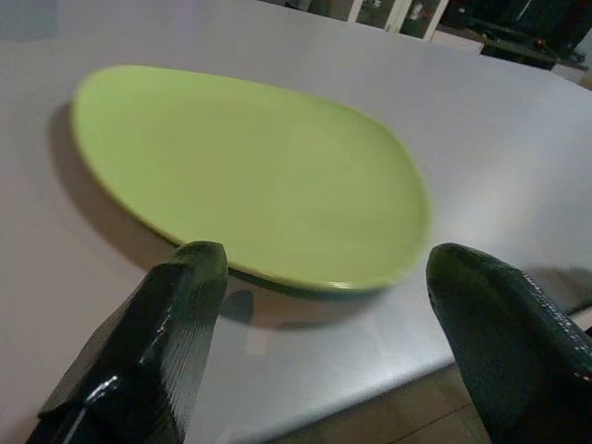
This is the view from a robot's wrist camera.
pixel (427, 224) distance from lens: 0.195 m.
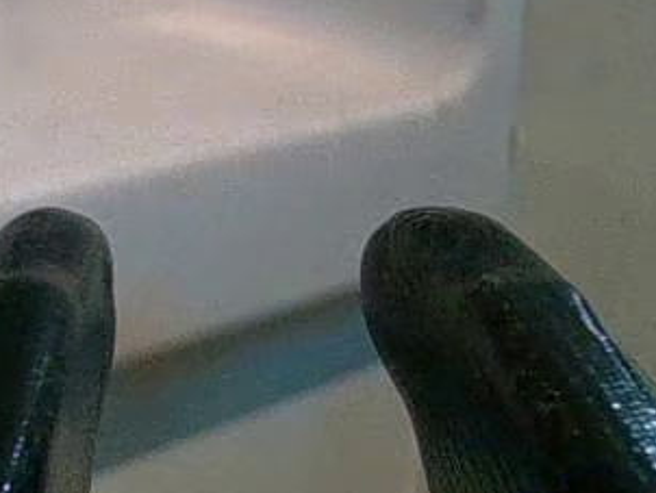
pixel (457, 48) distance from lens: 0.190 m.
